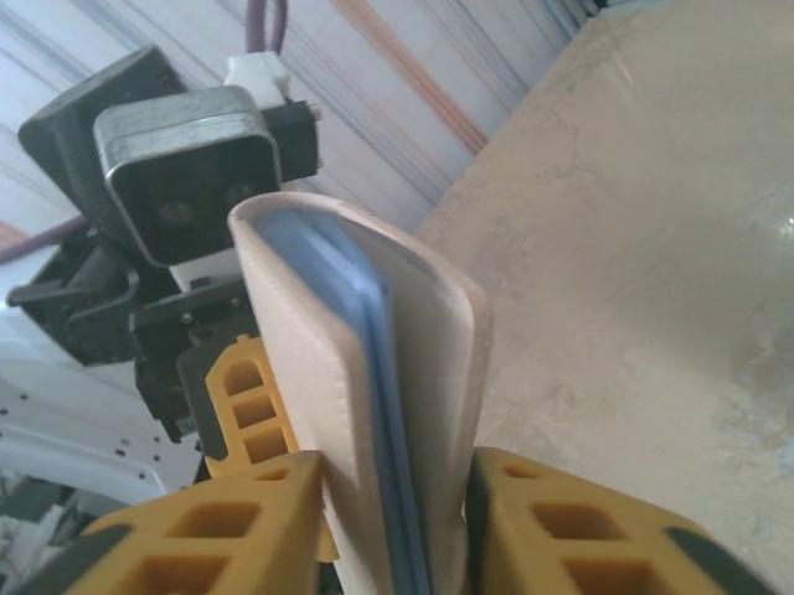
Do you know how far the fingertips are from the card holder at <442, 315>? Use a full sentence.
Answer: Distance from the claw tips to the card holder at <442, 315> is estimated at 39 mm.
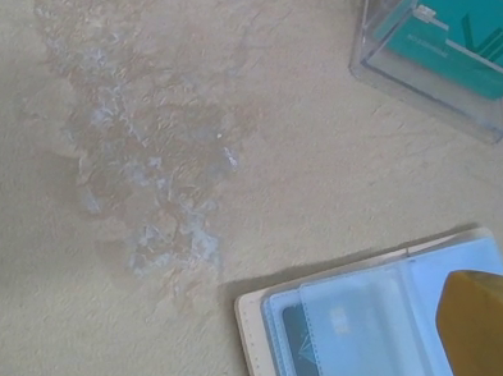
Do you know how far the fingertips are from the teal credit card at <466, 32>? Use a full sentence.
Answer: Distance from the claw tips to the teal credit card at <466, 32> is estimated at 259 mm.
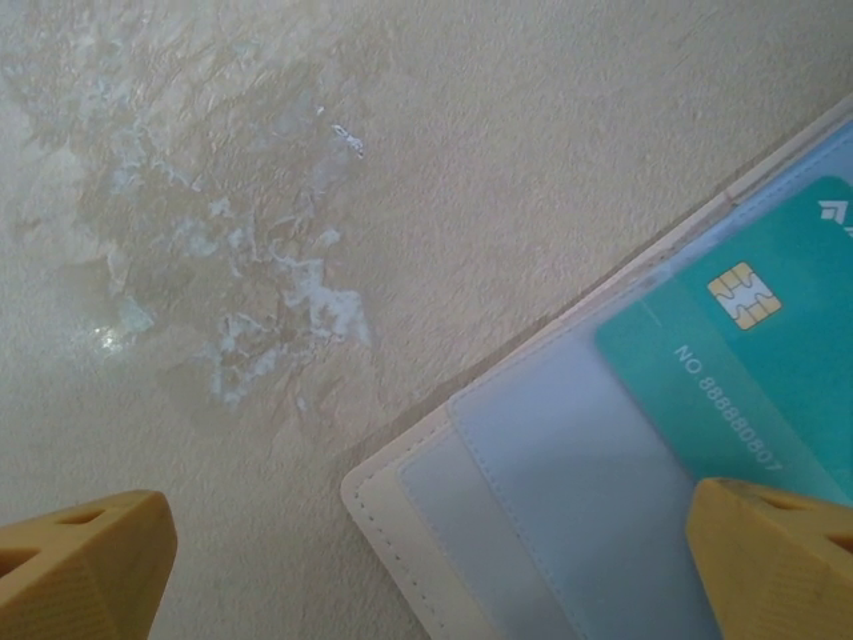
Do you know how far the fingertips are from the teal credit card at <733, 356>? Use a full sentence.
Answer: Distance from the claw tips to the teal credit card at <733, 356> is estimated at 65 mm.
